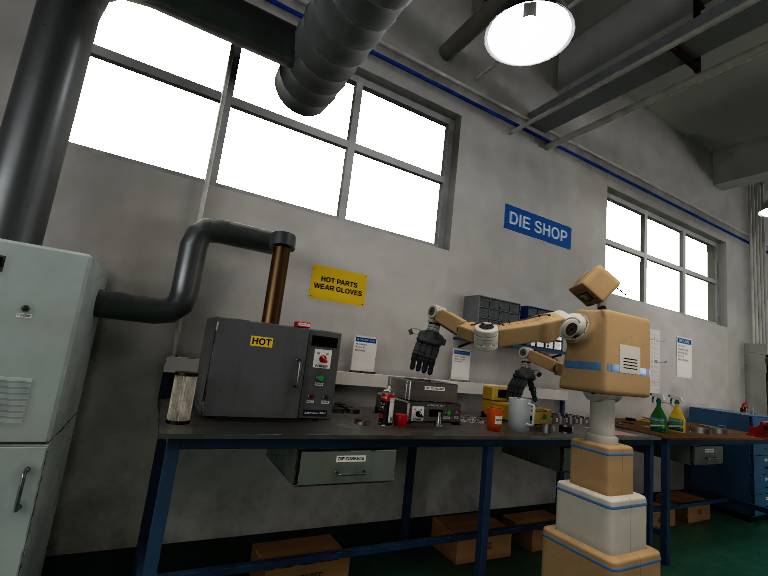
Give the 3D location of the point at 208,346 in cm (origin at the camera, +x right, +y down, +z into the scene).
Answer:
(-74.4, 24.8, 173.5)

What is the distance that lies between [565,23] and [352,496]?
9.033 feet

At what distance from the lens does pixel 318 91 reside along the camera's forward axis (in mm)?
2202

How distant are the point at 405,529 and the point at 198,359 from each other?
1.58 m

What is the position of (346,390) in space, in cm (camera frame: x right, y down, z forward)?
(-22.4, 61.2, 244.4)

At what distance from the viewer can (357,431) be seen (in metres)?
1.69

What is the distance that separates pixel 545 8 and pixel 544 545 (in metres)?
2.50

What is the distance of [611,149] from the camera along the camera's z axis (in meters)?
4.01

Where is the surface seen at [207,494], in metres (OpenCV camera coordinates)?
(-0.879, 1.028, 2.037)

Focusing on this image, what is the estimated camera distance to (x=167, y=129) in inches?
290.62

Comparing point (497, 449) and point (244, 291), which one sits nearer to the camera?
point (244, 291)

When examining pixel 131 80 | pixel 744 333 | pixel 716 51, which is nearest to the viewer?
pixel 716 51

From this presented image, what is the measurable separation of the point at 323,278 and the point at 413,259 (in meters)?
0.66

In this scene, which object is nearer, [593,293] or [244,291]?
[593,293]

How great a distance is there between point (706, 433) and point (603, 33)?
3.27m

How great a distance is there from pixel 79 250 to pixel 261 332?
96.9cm

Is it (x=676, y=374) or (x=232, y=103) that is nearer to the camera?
(x=232, y=103)

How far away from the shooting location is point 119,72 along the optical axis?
23.249 ft

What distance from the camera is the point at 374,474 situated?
167.7 cm

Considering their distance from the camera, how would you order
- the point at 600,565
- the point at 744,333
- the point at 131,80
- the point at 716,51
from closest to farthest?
the point at 600,565
the point at 716,51
the point at 744,333
the point at 131,80

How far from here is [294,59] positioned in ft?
6.85

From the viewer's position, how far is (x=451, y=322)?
183.2cm

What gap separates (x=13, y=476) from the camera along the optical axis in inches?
49.22
